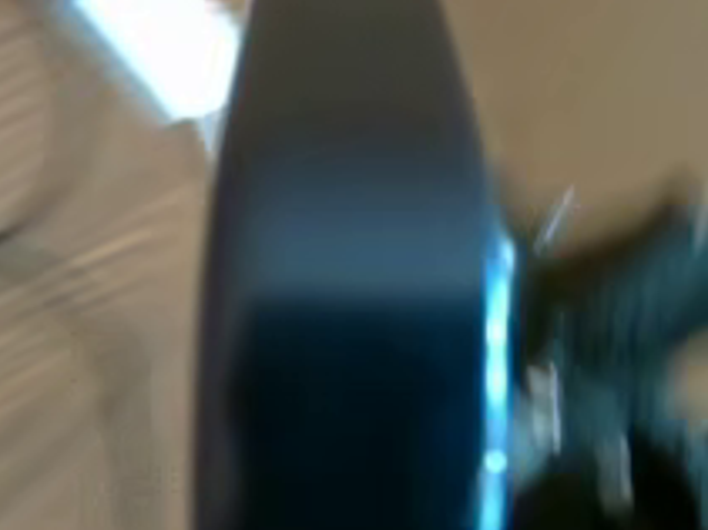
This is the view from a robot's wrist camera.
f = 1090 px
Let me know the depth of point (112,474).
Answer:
21.8 inches
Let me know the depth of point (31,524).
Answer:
19.9 inches
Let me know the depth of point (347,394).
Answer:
2.0 inches
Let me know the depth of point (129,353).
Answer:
22.9 inches
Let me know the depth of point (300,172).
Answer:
2.2 inches
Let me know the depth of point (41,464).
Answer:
20.4 inches
